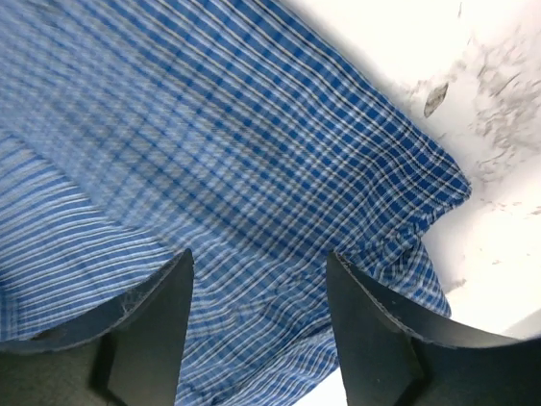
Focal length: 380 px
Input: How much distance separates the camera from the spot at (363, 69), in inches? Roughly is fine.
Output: 6
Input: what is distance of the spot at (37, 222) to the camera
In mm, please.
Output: 212
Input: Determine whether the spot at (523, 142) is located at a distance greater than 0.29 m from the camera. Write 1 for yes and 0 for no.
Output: 0
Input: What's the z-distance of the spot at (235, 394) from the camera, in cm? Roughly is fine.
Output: 23
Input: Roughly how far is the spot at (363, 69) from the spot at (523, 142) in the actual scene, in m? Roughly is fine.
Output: 0.07
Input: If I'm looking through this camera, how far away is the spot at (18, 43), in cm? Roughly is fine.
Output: 16
